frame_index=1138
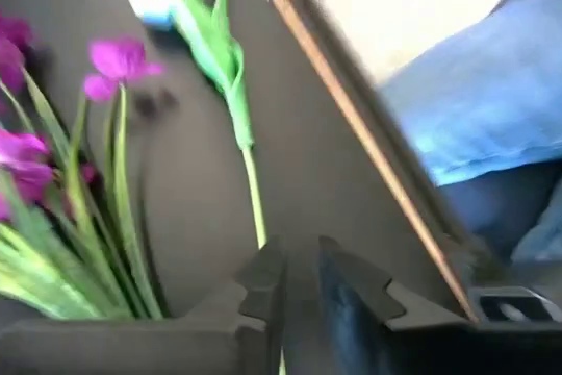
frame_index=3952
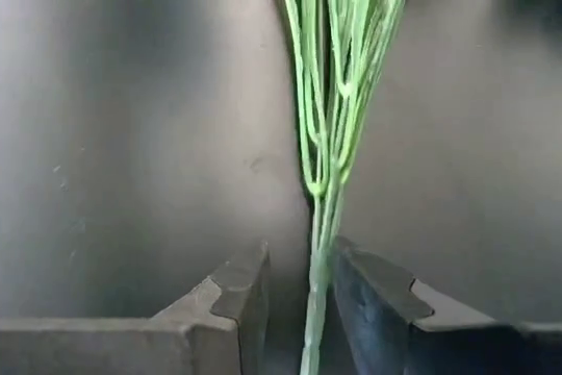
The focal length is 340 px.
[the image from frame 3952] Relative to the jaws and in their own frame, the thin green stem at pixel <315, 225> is 0.005 meters right, 0.003 meters up and 0.011 meters forward.
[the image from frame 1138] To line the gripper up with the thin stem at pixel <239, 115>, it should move 0.028 meters left and 0.031 meters up.
